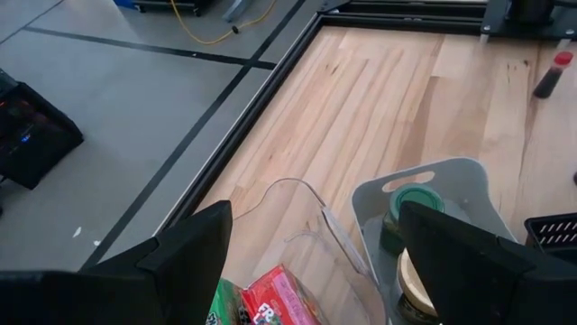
Operator: Shifting the gripper to the camera's right: is that moving closer to the tan lid @ x=411, y=285?
[A] yes [B] no
Robot: A
Operator: If this photo were rotated 90 degrees clockwise, would the tan lid @ x=411, y=285 end up nearer the bottom or top?
[A] bottom [B] top
Robot: A
